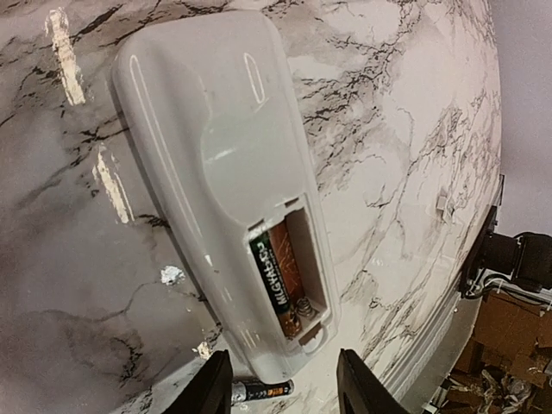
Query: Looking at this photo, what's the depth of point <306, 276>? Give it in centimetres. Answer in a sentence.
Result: Point <306, 276> lies at roughly 10.3 cm from the camera.
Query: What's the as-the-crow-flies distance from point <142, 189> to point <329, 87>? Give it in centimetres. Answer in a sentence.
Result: The 3D distance between point <142, 189> and point <329, 87> comes to 8.3 cm.
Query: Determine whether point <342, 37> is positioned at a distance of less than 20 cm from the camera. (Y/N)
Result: Y
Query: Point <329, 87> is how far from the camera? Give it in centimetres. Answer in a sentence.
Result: From the lens, point <329, 87> is about 11.3 cm away.
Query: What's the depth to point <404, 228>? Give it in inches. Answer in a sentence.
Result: Relative to the camera, point <404, 228> sits at a depth of 7.3 in.
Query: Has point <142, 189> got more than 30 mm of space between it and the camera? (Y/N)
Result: Y
